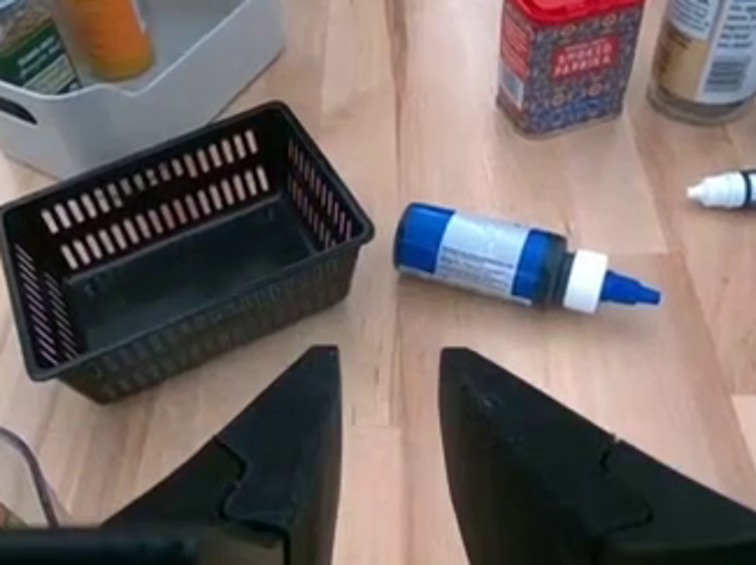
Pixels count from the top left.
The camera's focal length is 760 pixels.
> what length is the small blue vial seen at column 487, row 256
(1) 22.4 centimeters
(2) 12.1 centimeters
2
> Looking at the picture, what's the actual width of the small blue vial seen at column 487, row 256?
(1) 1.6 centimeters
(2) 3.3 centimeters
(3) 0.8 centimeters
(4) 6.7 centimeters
2
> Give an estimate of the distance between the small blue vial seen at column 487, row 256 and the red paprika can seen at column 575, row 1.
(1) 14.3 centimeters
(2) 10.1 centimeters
1
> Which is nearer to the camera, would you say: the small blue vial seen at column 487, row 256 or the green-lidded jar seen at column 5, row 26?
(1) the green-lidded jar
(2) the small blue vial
2
